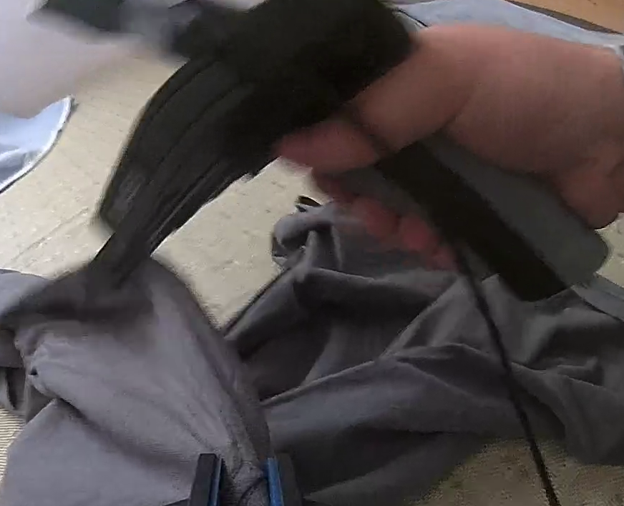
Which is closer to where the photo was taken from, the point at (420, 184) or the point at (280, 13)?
point at (280, 13)
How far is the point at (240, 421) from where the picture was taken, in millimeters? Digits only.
126
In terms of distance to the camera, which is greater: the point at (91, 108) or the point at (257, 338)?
point at (91, 108)
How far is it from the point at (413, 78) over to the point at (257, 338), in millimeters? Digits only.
190
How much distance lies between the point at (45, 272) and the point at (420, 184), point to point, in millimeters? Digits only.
399
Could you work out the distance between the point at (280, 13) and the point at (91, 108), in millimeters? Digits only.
891
